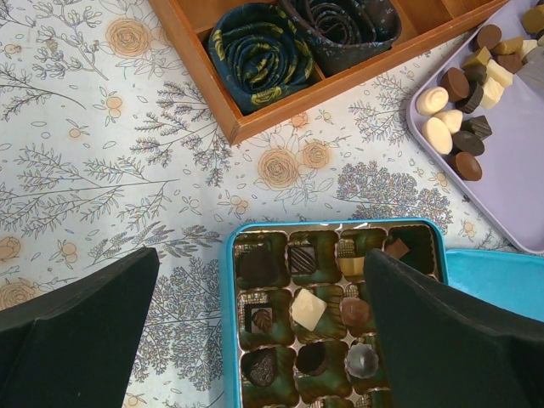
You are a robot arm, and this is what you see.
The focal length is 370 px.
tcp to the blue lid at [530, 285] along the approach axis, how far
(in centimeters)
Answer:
10.2 centimeters
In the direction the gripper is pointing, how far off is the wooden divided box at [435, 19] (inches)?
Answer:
12.3 inches
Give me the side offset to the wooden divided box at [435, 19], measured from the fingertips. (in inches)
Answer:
7.0 inches to the right
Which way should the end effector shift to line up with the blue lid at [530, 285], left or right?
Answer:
right
